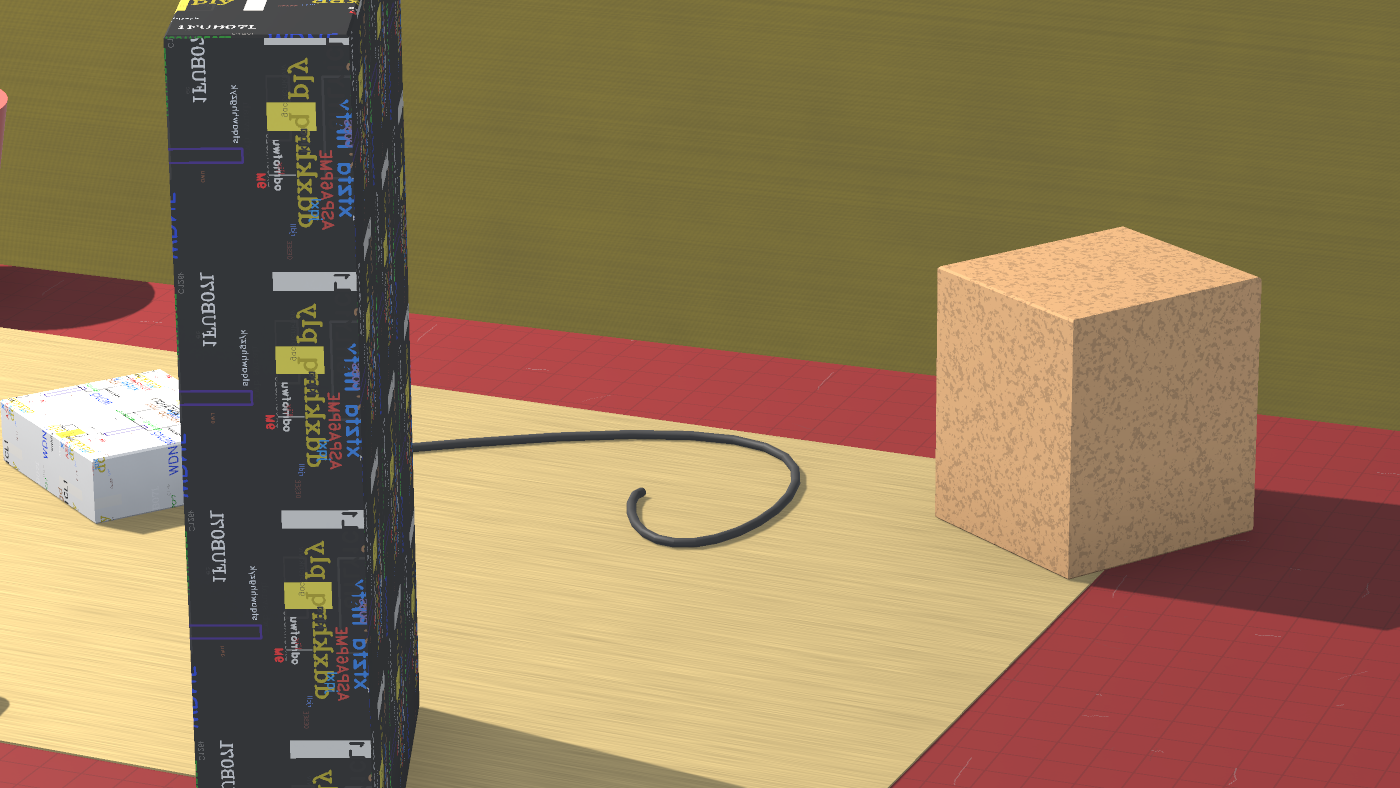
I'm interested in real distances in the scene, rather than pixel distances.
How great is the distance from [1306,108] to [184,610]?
62.8 centimetres

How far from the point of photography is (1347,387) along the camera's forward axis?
2.120 meters

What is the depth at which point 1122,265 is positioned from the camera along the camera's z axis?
1755mm

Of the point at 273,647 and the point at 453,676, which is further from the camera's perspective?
the point at 453,676

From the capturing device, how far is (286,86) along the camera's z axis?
52.81 inches

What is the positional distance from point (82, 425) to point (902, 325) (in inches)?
19.82

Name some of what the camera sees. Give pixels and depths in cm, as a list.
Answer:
- box (101, 444): 179.4 cm

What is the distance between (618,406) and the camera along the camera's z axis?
1.914 metres

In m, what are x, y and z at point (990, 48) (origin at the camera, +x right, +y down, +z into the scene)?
(0.131, -0.156, 2.134)

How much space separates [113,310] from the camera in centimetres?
203.6

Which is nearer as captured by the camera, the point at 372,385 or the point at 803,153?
the point at 372,385

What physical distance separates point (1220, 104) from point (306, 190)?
0.828m

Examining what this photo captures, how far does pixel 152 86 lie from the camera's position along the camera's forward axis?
230.1 cm

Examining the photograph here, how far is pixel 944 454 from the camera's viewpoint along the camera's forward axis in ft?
5.822

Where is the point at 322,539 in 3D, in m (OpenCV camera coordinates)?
(-0.110, 0.043, 1.386)

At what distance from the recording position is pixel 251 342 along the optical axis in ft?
4.483

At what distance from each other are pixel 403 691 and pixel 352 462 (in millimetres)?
181
